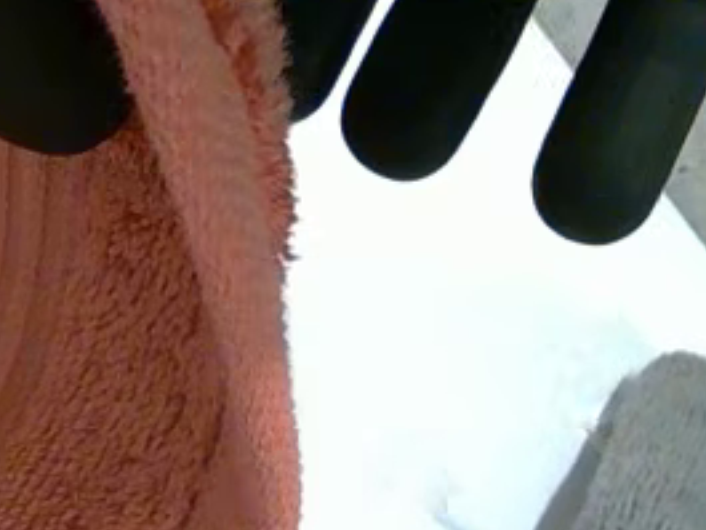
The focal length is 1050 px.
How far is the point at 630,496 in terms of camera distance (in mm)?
310

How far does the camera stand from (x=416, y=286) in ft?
1.242

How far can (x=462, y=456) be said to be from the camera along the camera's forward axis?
34.1cm

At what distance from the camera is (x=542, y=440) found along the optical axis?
1.253 feet

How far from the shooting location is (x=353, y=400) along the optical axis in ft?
1.035

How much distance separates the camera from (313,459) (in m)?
0.289

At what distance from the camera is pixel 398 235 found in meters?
0.388

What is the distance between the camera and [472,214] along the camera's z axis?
1.463 ft

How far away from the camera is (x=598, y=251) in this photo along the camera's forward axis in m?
0.524
